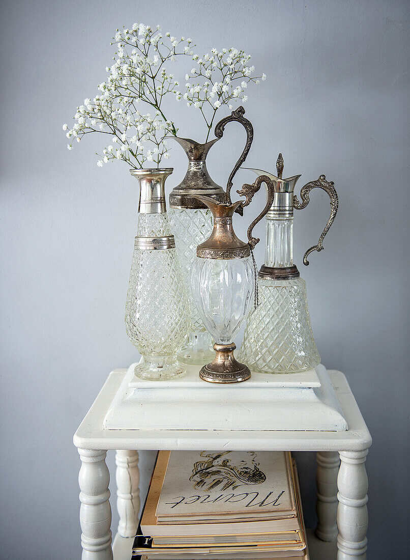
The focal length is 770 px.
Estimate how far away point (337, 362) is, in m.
1.128
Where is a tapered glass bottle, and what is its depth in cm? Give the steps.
Pixel: (282, 289)
Endpoints: (275, 373), (281, 155)
Span in the image = √((281 − 275)² + (373 − 155)²) = 218 px
Physical span ≈ 27.1 cm
Depth = focal length × physical span / span in the image = 770 × 27.1 / 218 = 95.7 cm
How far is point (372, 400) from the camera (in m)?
1.131
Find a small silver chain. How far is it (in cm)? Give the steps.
Pixel: (256, 280)
Endpoints: (251, 248), (257, 307)
Span in the image = √((257 − 251)² + (307 − 248)²) = 59 px
Physical span ≈ 7.0 cm
Depth = focal length × physical span / span in the image = 770 × 7.0 / 59 = 91.4 cm
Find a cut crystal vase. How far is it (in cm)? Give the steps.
Pixel: (155, 286)
Endpoints: (150, 170), (160, 379)
Span in the image = √((160 − 150)² + (379 − 170)²) = 209 px
Physical span ≈ 25.0 cm
Depth = focal length × physical span / span in the image = 770 × 25.0 / 209 = 92.1 cm
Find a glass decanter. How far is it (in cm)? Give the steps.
Pixel: (197, 223)
Endpoints: (186, 362), (224, 118)
Span in the image = √((224 − 186)² + (362 − 118)²) = 247 px
Physical span ≈ 30.9 cm
Depth = focal length × physical span / span in the image = 770 × 30.9 / 247 = 96.3 cm
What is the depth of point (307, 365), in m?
0.953
